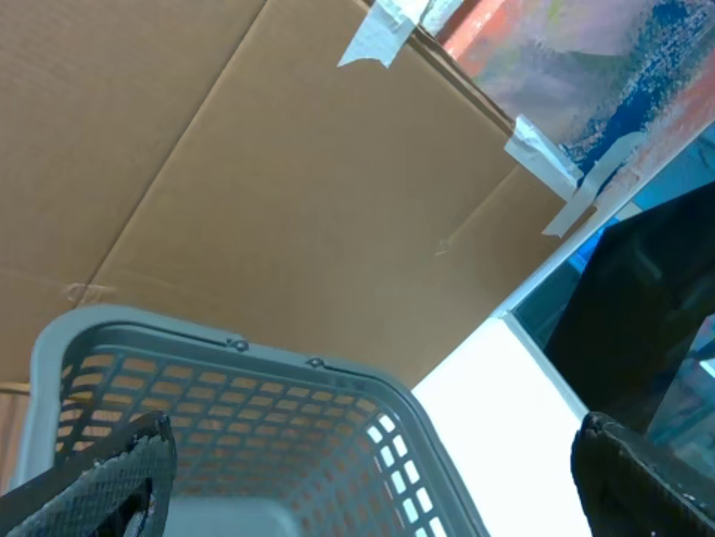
What depth would a depth sensor at the camera report for the spot at pixel [119, 184]? Use centimetres. Digits only. -> 46
the depth at the spot at pixel [496, 96]? Use centimetres. Digits only. -> 55
Which object, the spot at pixel [167, 220] or the spot at pixel [438, 196], has more distance to the camera? -> spot at pixel [438, 196]
Which object, the spot at pixel [222, 403] or the spot at pixel [36, 149], has more distance to the camera? -> spot at pixel [222, 403]
What's the distance to the spot at pixel [228, 49] from the camera position? Use centimetres. Digits only. -> 41
